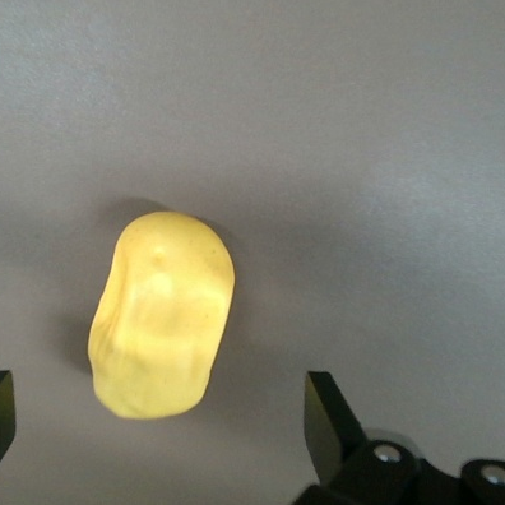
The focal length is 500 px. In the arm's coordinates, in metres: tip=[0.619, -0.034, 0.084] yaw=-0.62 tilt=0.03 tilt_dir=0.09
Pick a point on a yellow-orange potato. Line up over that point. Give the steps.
Yellow-orange potato: pixel (161, 314)
Spot straight below the gripper: (162, 386)
Gap right in the image ~ 0.001 m
Gap up in the image ~ 0.026 m
Image right, in the arm's axes = (cos(yaw), sin(yaw)) = (cos(-0.62), sin(-0.62)) = (0.814, -0.581)
Image up, in the arm's axes = (-sin(yaw), cos(yaw)) = (0.581, 0.814)
Move = gap right * image right + gap up * image up = 0.001 * (0.814, -0.581) + 0.026 * (0.581, 0.814) = (0.016, 0.021) m
Goal = tip + move = (0.619, -0.034) + (0.016, 0.021) = (0.635, -0.013) m
Length of the move = sqrt(0.016**2 + 0.021**2) = 0.026 m
Lined up to begin with (within 0.02 m)? 0.026 >= 0.02, so no
